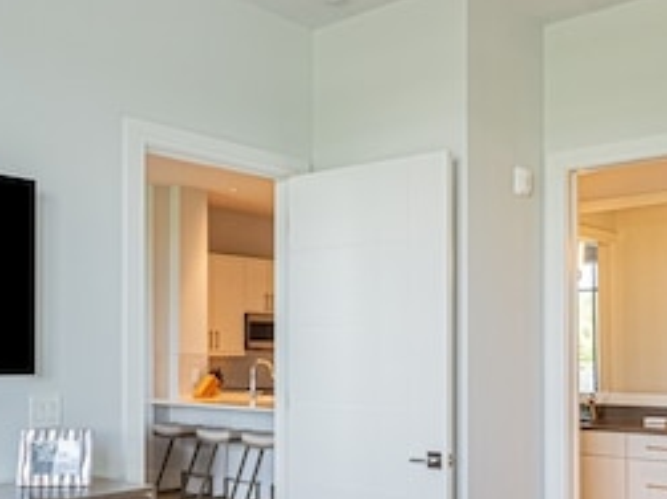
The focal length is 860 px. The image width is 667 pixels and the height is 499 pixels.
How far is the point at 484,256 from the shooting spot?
374cm

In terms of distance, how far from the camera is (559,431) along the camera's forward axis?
3.97m

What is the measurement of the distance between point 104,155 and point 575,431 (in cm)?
246

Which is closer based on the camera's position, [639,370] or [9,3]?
[9,3]

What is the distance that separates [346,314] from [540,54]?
5.23 ft

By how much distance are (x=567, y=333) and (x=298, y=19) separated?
6.41ft

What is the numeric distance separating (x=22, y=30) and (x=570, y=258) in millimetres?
2567

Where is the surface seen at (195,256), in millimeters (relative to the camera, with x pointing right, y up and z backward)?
(-1249, -78, -7791)

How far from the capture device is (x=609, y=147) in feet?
13.0

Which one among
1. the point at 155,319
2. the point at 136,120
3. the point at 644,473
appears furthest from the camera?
the point at 155,319

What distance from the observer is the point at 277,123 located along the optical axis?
4059mm

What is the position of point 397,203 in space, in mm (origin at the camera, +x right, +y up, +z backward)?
(275, 190, -3697)

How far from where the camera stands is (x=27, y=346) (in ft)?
9.51

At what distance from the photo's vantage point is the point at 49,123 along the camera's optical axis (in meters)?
3.13

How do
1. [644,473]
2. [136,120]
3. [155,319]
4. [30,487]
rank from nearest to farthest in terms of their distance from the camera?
[30,487] → [136,120] → [644,473] → [155,319]

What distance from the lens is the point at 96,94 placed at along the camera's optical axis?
330 centimetres

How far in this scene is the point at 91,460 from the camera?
2989 millimetres

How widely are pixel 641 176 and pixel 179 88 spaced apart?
299 centimetres

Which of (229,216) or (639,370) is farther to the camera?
(229,216)

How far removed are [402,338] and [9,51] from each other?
6.09 ft

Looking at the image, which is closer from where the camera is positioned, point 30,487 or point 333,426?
point 30,487

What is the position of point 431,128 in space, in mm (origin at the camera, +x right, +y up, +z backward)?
(432, 519, -3805)

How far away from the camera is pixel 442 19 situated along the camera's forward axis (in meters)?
3.81
